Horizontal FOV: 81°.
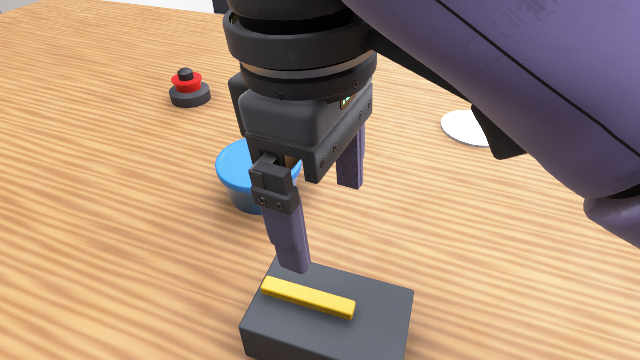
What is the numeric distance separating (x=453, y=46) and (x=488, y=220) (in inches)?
16.23

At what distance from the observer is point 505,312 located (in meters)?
0.368

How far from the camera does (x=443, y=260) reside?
41.5 cm

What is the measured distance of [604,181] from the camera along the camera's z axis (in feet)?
0.293

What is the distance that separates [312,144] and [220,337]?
0.258 metres

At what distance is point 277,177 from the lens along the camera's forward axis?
16.9 cm

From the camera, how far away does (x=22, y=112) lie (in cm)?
64.6

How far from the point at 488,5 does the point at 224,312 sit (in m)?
0.351

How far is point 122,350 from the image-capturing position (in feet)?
1.104

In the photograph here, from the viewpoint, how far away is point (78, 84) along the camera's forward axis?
72.6cm

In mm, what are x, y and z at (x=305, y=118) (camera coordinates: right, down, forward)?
(-6, -25, 155)

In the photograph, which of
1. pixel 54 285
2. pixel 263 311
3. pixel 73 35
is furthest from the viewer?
pixel 73 35

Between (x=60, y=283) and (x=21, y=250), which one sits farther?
(x=21, y=250)

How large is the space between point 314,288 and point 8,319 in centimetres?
29.4

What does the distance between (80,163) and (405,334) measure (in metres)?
0.497

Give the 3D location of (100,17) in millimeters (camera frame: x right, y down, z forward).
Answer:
(-596, -441, 1027)

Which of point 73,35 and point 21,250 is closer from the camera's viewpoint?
point 21,250

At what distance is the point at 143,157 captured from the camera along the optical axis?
1.811ft

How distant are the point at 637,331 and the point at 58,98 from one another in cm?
88.6

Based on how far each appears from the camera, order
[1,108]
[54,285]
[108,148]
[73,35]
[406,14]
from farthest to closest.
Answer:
[73,35] → [1,108] → [108,148] → [54,285] → [406,14]

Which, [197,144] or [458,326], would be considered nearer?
[458,326]

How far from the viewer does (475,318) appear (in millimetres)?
363

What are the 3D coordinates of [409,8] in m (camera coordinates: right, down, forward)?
(0.023, -0.045, 0.099)
